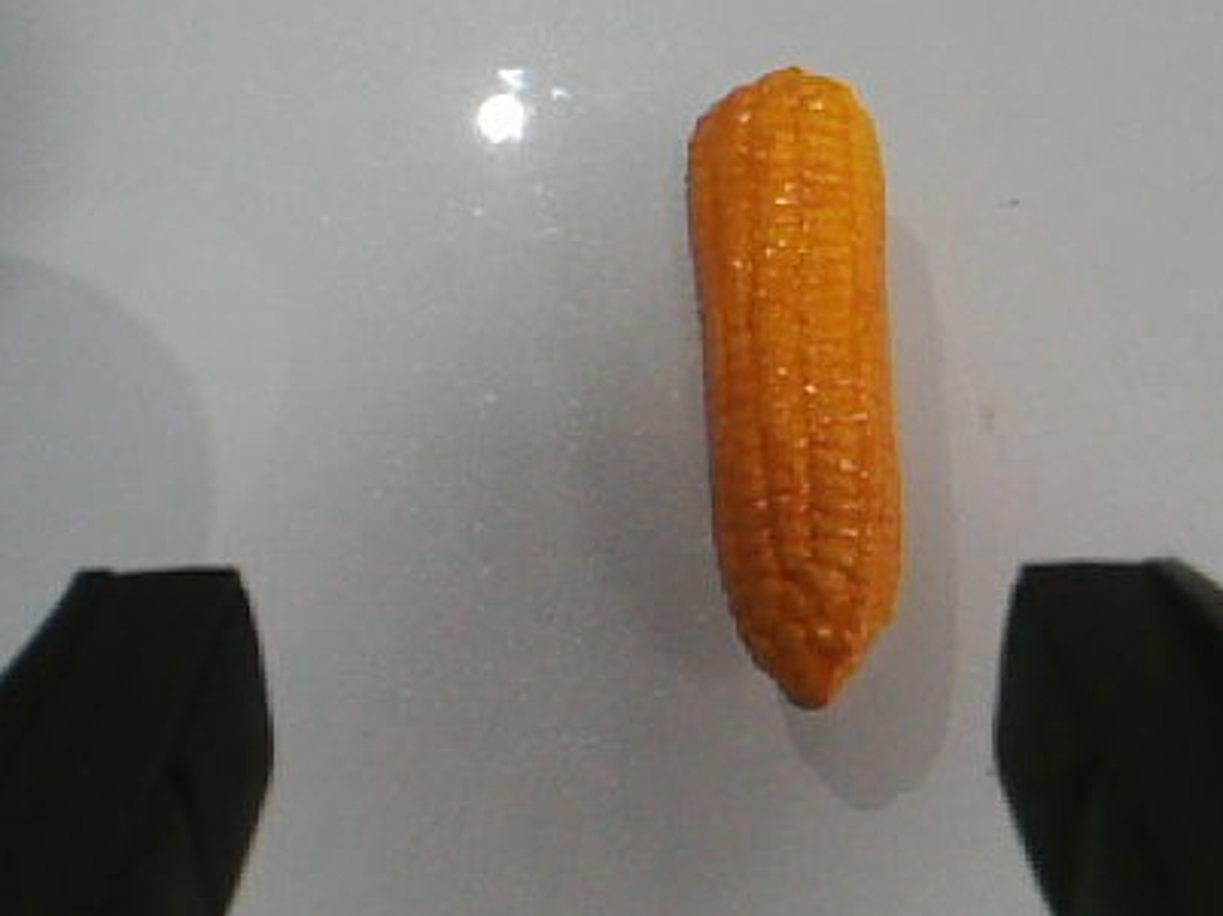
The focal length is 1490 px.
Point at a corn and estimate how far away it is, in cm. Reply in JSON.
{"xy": [783, 162], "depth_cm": 31.8}
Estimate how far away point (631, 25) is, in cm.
39.4
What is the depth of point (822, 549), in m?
0.290
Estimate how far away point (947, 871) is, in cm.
30.2
